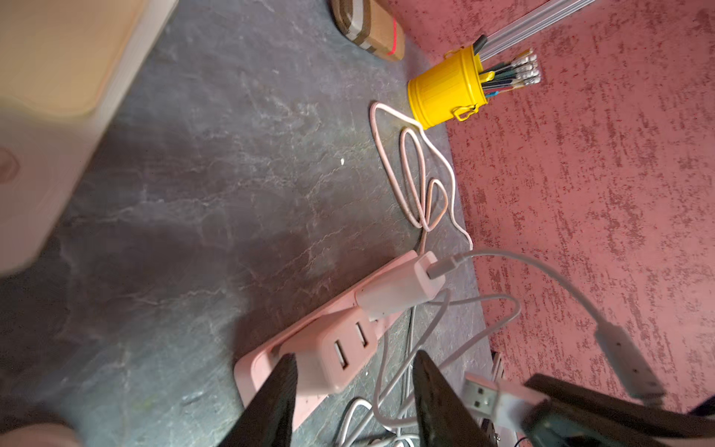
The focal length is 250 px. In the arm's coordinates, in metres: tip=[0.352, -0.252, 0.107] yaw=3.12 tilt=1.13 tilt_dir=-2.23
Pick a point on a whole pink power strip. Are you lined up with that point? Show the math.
Whole pink power strip: pixel (254, 367)
Spot straight below the gripper: (304, 357)
Offset right in the image ≈ 0.004 m
Offset up in the image ≈ -0.009 m
Image right, in the arm's axes = (cos(yaw), sin(yaw)) = (cos(3.12), sin(3.12)) = (-1.000, 0.022)
Image up, in the arm's axes = (-sin(yaw), cos(yaw)) = (-0.022, -1.000)
Move = offset right × image right + offset up × image up = 0.004 × (-1.000, 0.022) + (-0.009) × (-0.022, -1.000) = (-0.004, 0.009) m
Target = tip + move = (0.352, -0.252) + (-0.004, 0.009) = (0.348, -0.243) m
Distance to move = √((-0.004)² + 0.009²) = 0.010 m
Lined up (within 0.02 m)? 0.010 < 0.02, so yes
